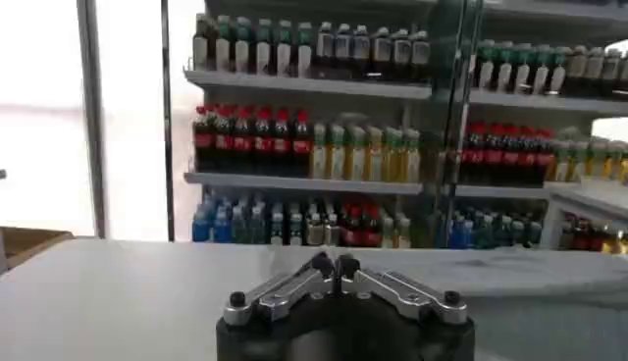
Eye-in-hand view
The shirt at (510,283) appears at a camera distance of 0.39 metres.
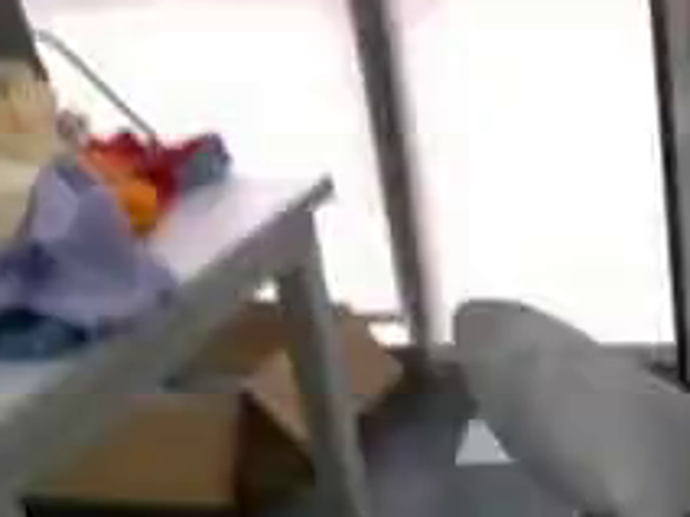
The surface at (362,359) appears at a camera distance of 2.12 metres.
